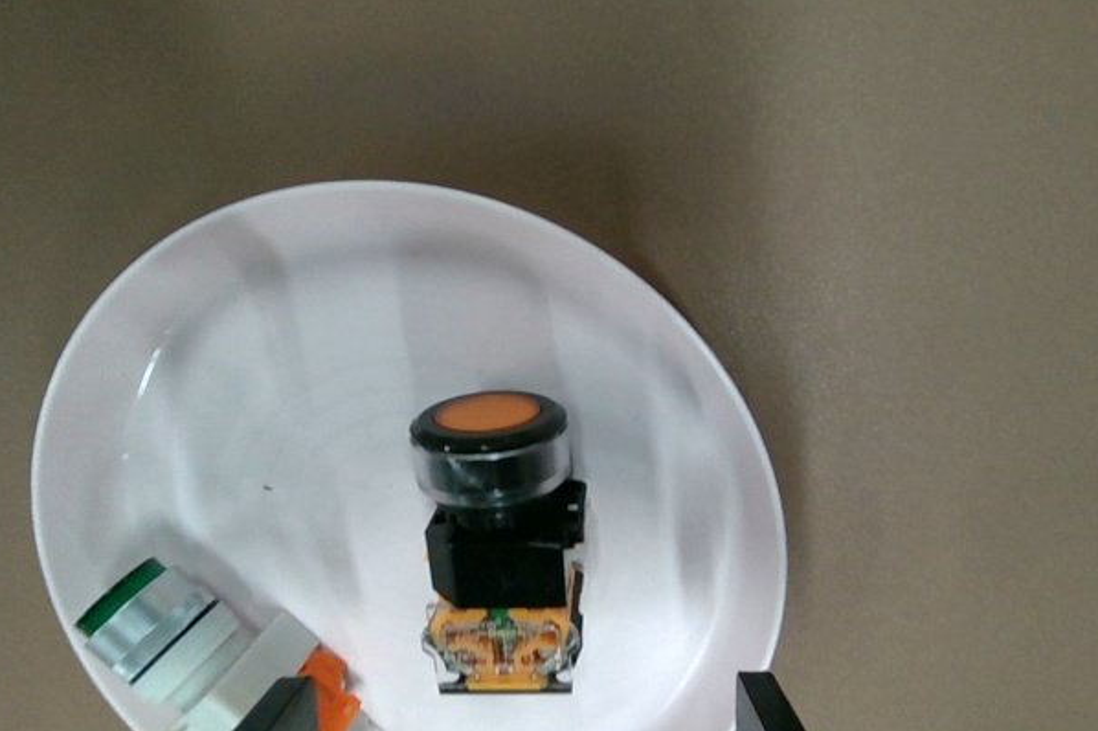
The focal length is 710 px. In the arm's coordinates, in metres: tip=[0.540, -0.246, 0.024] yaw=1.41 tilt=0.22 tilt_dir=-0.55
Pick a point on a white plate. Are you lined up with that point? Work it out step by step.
White plate: pixel (333, 296)
Spot straight below the gripper: (527, 680)
Error right in the image ≈ -0.047 m
Error up in the image ≈ 0.086 m
Image right, in the arm's axes = (cos(yaw), sin(yaw)) = (cos(1.41), sin(1.41)) = (0.160, 0.987)
Image up, in the arm's axes = (-sin(yaw), cos(yaw)) = (-0.987, 0.160)
Move = error right × image right + error up × image up = -0.047 × (0.160, 0.987) + 0.086 × (-0.987, 0.160) = (-0.092, -0.033) m
Goal = tip + move = (0.540, -0.246) + (-0.092, -0.033) = (0.448, -0.279) m
Length of the move = √((-0.092)² + (-0.033)²) = 0.098 m
Lined up (within 0.02 m)? 0.098 ≥ 0.02, so no
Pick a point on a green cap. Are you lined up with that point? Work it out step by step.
Green cap: pixel (120, 597)
Spot straight below the gripper: (527, 680)
Error right in the image ≈ -0.102 m
Error up in the image ≈ 0.015 m
Image right, in the arm's axes = (cos(yaw), sin(yaw)) = (cos(1.41), sin(1.41)) = (0.160, 0.987)
Image up, in the arm's axes = (-sin(yaw), cos(yaw)) = (-0.987, 0.160)
Move = error right × image right + error up × image up = -0.102 × (0.160, 0.987) + 0.015 × (-0.987, 0.160) = (-0.031, -0.098) m
Goal = tip + move = (0.540, -0.246) + (-0.031, -0.098) = (0.509, -0.344) m
Length of the move = √((-0.031)² + (-0.098)²) = 0.103 m
Lined up (within 0.02 m)? 0.103 ≥ 0.02, so no
